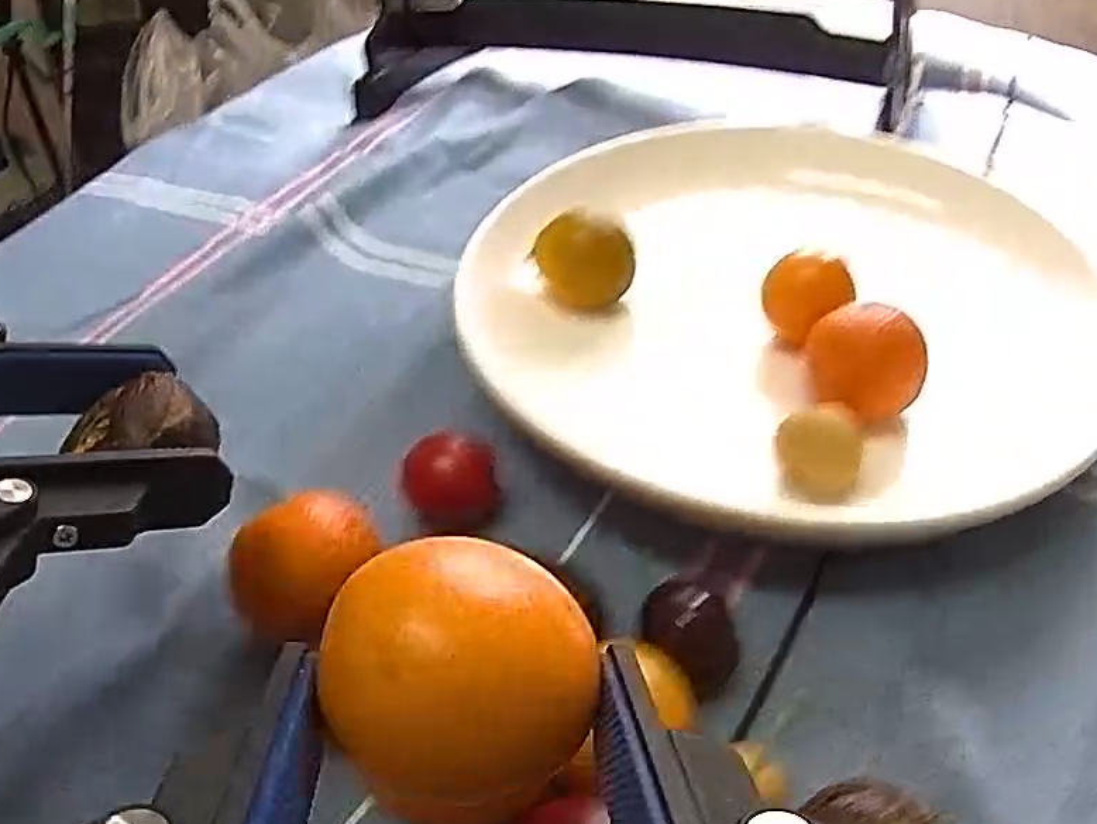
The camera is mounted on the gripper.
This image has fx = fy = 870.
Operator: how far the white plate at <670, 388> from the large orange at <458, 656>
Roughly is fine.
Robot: 209 millimetres
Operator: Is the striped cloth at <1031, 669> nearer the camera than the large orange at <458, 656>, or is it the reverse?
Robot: the large orange
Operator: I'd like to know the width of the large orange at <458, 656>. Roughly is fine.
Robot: 39 millimetres
